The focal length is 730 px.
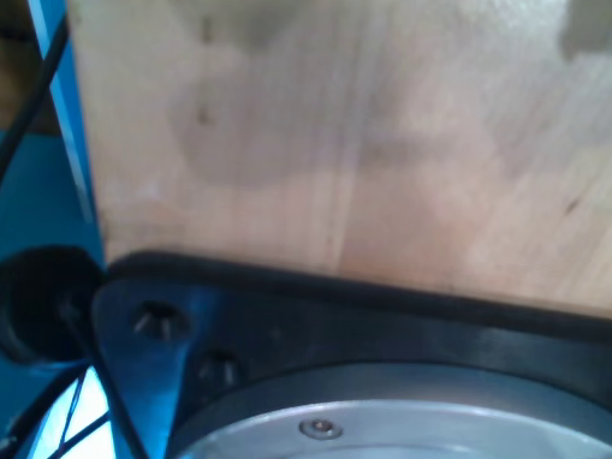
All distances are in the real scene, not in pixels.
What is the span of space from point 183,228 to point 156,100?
0.088 ft

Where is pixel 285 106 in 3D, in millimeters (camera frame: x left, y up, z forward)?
(3, 18, 110)

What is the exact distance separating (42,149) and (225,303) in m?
1.108

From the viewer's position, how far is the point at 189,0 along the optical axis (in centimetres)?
10.0

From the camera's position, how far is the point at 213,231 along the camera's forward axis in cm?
13.0

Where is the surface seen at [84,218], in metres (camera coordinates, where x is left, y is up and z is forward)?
(0.320, 0.016, 1.071)

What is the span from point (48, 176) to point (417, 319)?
3.545ft

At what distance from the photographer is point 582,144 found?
110 millimetres

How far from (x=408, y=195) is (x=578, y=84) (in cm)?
3.1

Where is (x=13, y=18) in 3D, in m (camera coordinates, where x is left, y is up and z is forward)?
(0.404, 0.292, 1.038)

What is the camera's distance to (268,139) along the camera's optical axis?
11.5 centimetres

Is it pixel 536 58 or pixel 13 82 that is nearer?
pixel 536 58

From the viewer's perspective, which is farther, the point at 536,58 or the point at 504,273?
the point at 504,273

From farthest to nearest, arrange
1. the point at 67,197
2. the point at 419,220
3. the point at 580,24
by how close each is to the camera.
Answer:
the point at 67,197 > the point at 419,220 > the point at 580,24

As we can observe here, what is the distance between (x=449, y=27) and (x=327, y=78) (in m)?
0.018

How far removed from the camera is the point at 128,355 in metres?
0.150

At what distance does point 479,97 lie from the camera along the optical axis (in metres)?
0.106

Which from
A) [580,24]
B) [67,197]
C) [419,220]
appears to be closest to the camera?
[580,24]

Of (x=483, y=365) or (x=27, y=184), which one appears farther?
(x=27, y=184)

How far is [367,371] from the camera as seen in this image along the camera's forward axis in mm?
135

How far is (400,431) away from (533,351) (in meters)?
0.029

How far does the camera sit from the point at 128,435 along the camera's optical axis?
150mm

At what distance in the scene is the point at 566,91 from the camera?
0.104 m
